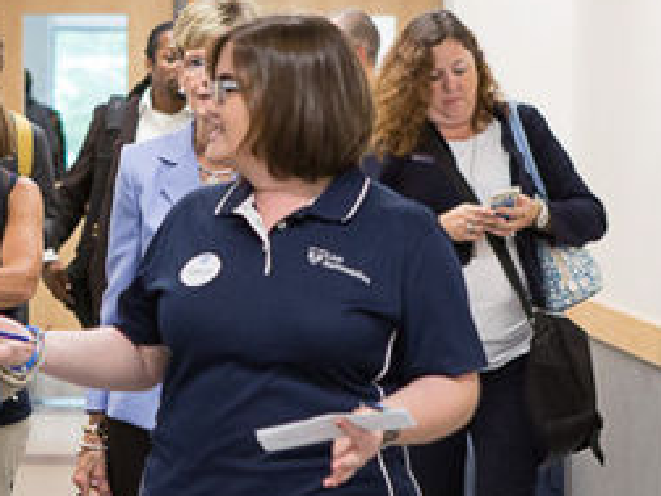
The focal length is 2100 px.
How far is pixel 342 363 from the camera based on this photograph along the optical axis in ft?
9.85

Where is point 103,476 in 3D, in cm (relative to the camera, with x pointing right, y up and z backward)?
(-45, -46, -418)

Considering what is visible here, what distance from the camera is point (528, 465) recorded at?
543 centimetres

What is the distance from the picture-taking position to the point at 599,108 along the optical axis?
23.2 ft

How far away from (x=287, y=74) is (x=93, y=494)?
139 centimetres

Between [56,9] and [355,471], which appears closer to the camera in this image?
[355,471]

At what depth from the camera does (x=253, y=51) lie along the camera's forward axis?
3073mm

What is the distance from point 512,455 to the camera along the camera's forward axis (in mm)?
5412

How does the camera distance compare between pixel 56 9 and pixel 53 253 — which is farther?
pixel 56 9

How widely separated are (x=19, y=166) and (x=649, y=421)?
1976mm

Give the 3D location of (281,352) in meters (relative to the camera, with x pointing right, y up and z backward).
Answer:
(-0.07, -0.15, -2.98)

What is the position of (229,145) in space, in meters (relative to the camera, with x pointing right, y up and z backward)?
(-0.15, 0.15, -3.12)

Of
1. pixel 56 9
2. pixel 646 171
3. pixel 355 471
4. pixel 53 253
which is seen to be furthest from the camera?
pixel 56 9

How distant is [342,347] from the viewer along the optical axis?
9.81 feet

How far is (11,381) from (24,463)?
5712 millimetres

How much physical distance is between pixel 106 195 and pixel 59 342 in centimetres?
180

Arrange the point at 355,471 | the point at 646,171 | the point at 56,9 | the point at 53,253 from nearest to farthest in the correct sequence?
the point at 355,471
the point at 53,253
the point at 646,171
the point at 56,9

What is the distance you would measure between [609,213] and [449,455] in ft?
5.66

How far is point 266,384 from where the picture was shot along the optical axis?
299 cm

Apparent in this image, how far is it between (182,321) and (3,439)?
194cm

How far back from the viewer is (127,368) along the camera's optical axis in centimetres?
326

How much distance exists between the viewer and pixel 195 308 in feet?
9.97

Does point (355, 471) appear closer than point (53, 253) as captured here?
Yes
